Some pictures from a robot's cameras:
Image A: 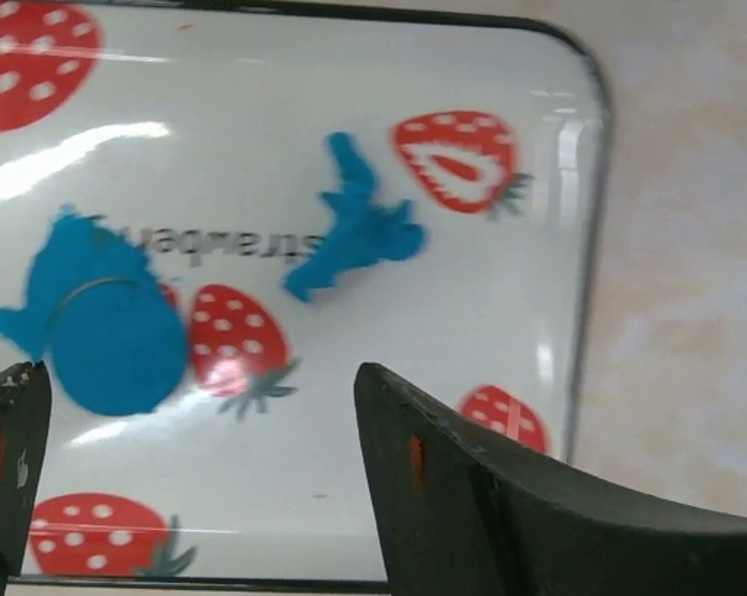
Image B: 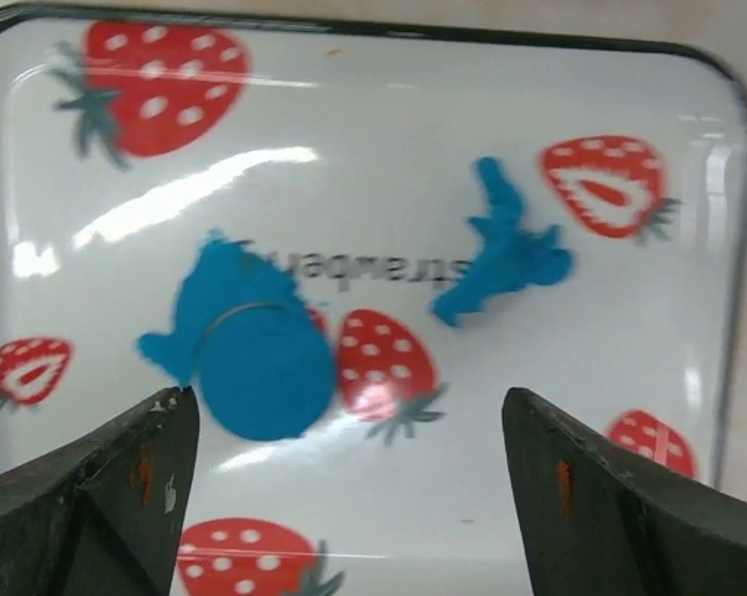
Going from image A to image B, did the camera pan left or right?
Left.
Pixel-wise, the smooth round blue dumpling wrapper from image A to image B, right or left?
Right.
